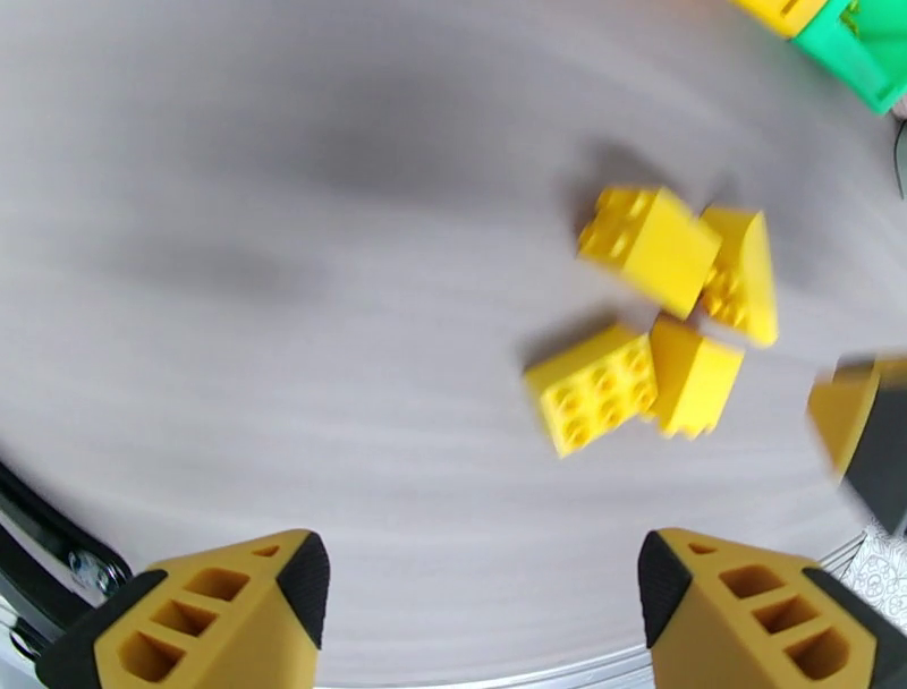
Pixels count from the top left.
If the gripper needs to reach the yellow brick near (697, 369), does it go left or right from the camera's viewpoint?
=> Right.
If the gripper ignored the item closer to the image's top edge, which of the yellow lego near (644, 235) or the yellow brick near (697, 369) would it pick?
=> The yellow brick.
